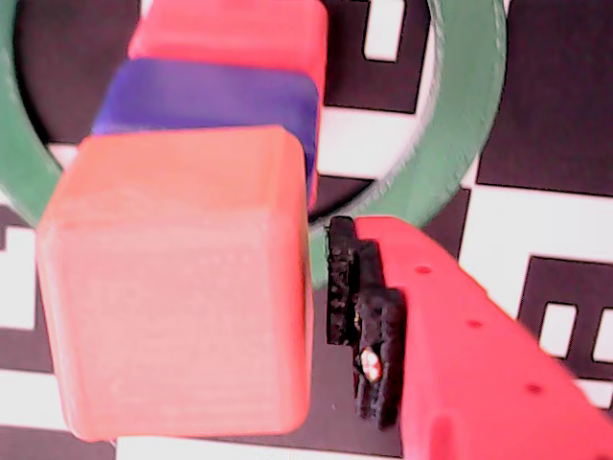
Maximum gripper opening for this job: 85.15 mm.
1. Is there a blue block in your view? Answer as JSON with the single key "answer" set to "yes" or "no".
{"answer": "yes"}
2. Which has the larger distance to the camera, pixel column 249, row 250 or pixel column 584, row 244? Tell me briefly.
I think pixel column 584, row 244.
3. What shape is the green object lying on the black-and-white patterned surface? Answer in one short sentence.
It is shaped like a ring.
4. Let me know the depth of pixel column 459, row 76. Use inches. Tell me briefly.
I'd say 7.3 in.
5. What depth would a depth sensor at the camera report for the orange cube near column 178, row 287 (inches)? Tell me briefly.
Looks like 4.2 in.
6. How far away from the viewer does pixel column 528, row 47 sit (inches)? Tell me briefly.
Around 7.2 in.
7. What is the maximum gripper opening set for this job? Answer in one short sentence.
The maximum gripper opening is 85.15 mm.
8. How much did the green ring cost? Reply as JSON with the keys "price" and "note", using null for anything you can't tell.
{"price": null, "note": "The photo doesn't show what the green ring cost."}
